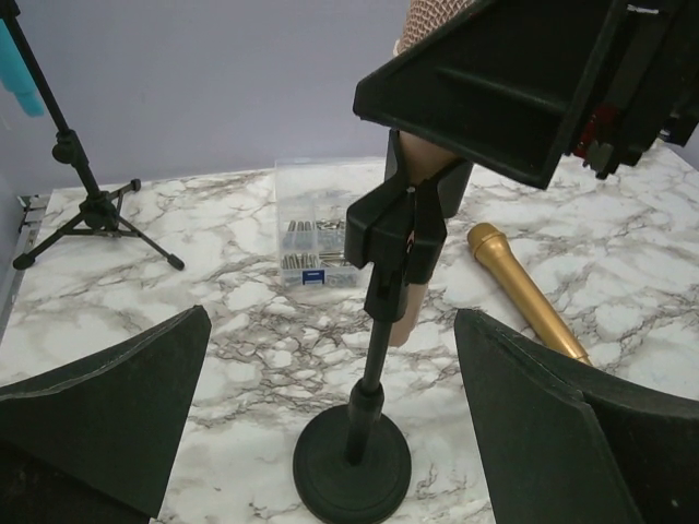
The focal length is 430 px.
The estimated depth of the surface at x=354, y=231 from the camera is 7 inches.
The extra depth of the surface at x=664, y=190 over the surface at x=132, y=357 is 25 inches.
From where the picture was taken, the surface at x=446, y=328 is about 20 inches away.
The surface at x=96, y=362 appears at a camera distance of 4 inches.
From the viewpoint of this photo, the surface at x=516, y=145 is 6 inches away.
The surface at x=446, y=328 and the surface at x=87, y=485 are 18 inches apart.
